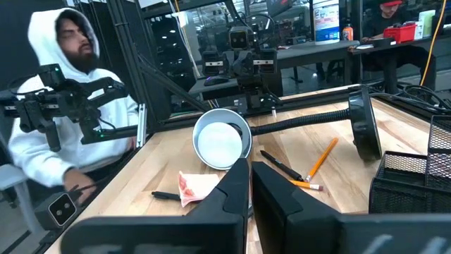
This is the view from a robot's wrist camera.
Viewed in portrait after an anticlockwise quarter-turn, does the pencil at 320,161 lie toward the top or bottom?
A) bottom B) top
B
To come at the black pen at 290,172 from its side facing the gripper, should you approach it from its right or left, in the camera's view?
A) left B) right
A
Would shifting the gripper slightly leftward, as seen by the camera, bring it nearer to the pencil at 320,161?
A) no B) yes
A
